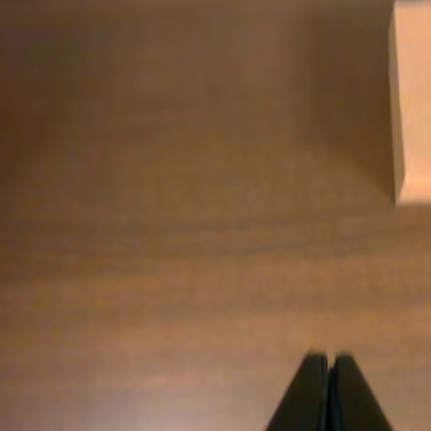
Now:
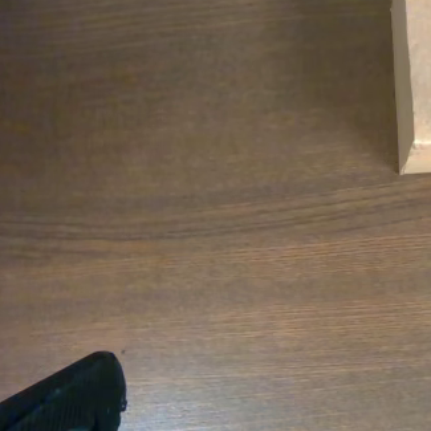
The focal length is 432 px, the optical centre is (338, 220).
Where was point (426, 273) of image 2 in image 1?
[418, 287]
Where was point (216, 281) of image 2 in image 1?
[242, 294]
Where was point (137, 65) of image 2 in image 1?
[179, 114]
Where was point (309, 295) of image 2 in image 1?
[320, 305]
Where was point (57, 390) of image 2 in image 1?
on the gripper
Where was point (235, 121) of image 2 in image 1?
[259, 160]
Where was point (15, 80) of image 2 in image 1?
[77, 125]
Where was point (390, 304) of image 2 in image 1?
[388, 313]
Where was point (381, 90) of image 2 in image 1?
[380, 136]
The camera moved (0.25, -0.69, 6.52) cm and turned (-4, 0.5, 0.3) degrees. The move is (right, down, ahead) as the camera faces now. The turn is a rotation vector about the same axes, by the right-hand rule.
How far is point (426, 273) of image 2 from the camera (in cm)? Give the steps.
In image 1: (418, 287)
Lens distortion: small
Without the rotation = (418, 287) rotated by (4, -0.5, -0.3) degrees = (414, 256)
Shift in y = 256 - 273 = -17 px
Pixels from centre = 256 - 220 = 36 px
Depth = (focal length * move down - pixels from centre * move ahead) / shift = (432 * (-0.69) - 36 * 6.52) / (-17) = (-298.08 - 234.72) / (-17) = -532.8 / (-17) = 31.3 cm
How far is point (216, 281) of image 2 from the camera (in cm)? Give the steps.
In image 1: (242, 294)
Lens distortion: small
Without the rotation = (242, 294) rotated by (4, -0.5, -0.3) degrees = (239, 264)
Shift in x = 239 - 216 = 23 px
Pixels from centre = 239 - 338 = -99 px
Depth = (focal length * move right - pixels from centre * move ahead) / shift = (432 * 0.25 - (-99) * 6.52) / 23 = (108 - (-645.48)) / 23 = 753.48 / 23 = 32.8 cm
